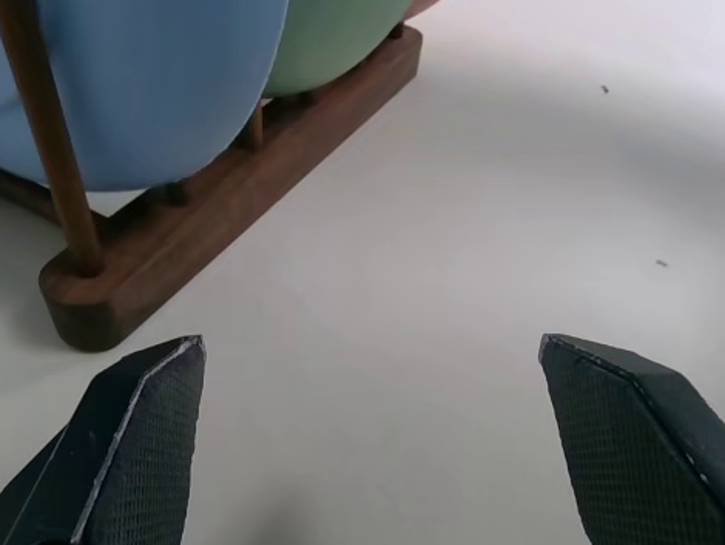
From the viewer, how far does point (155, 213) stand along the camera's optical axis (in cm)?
18.3

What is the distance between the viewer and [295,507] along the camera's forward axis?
137mm

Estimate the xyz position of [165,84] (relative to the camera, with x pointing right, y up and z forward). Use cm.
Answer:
(-4.1, 3.9, 12.5)

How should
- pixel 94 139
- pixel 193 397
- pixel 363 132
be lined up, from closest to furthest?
pixel 193 397 → pixel 94 139 → pixel 363 132

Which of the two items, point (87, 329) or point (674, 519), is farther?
point (87, 329)

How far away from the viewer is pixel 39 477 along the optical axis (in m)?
0.06

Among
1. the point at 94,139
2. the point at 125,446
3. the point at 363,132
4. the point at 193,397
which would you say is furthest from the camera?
the point at 363,132

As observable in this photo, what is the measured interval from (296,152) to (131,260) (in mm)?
82

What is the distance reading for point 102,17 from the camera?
11.5 cm

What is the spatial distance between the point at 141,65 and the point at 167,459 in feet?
0.26

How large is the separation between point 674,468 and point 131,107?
0.390ft

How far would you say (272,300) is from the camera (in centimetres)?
19.2

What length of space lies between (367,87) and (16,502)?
0.23 m

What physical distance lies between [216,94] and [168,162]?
28mm

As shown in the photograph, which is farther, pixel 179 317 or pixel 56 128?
pixel 179 317

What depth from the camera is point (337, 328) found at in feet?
0.61

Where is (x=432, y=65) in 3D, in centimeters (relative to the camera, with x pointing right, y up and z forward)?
(3.4, 10.3, 31.0)

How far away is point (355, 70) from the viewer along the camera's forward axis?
26.0 cm

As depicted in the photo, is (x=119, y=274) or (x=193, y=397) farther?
(x=119, y=274)

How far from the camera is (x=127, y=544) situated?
0.06m

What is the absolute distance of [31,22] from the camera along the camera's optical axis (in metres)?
0.11

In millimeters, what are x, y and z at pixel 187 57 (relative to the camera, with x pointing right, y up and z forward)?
(-35, 43, 120)
